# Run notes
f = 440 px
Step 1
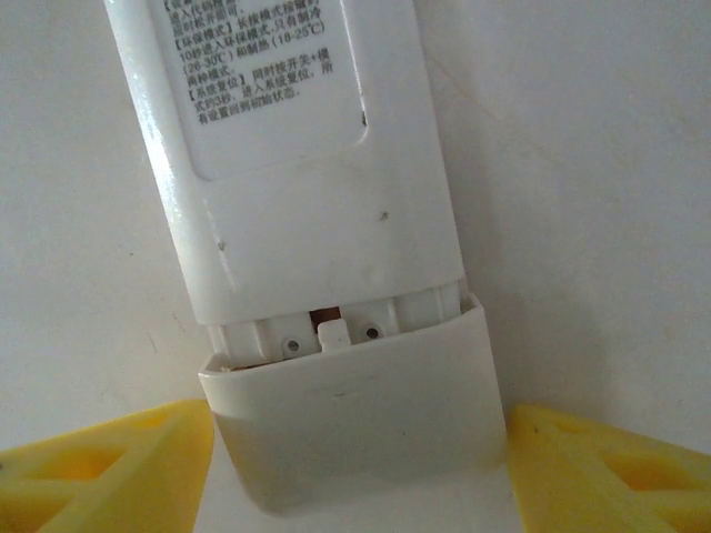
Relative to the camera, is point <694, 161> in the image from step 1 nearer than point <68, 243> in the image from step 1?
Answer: Yes
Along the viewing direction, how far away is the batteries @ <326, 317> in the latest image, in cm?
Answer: 8.0
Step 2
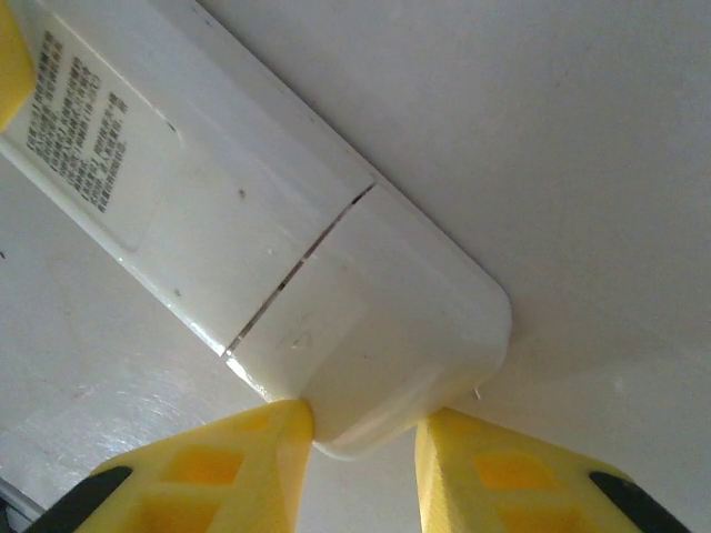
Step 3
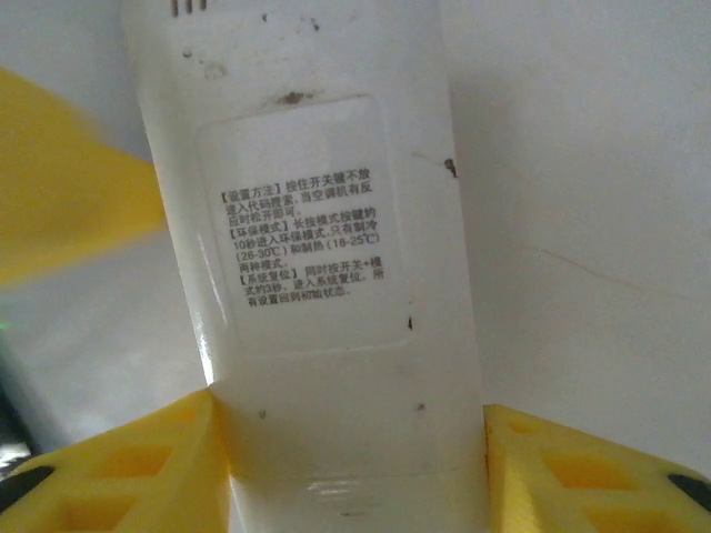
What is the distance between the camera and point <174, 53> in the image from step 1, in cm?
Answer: 7.2
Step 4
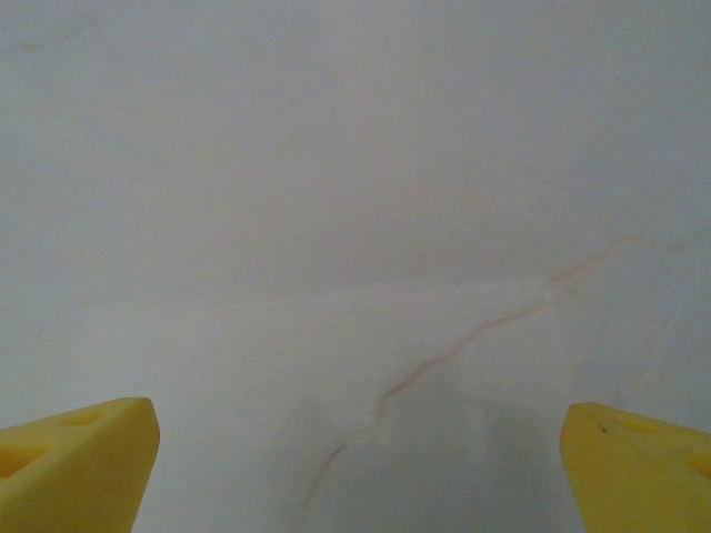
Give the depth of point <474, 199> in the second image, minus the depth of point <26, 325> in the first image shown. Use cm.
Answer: -4.0
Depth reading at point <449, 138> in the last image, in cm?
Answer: 17.7
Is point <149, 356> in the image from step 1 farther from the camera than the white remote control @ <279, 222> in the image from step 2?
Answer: Yes
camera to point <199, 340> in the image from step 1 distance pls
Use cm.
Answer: 10.2
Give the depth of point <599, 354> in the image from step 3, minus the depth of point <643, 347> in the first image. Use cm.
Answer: 2.6
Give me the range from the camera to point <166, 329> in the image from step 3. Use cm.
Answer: 18.9
